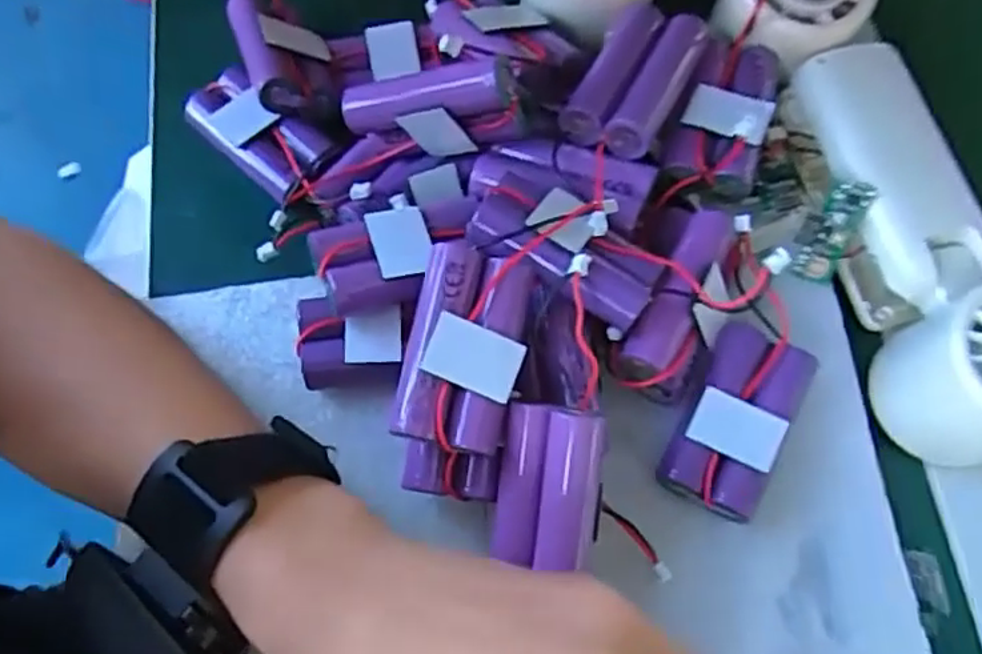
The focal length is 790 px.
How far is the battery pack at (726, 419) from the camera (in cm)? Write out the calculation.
Edges: (781, 338), (705, 508)
Actual span ≈ 6.7 cm
Span in pixels = √((781 - 705)² + (508 - 338)²) = 186 px
Distance from the camera = focal length · actual span / span in pixels = 790 · 6.7 / 186 = 28.5 cm
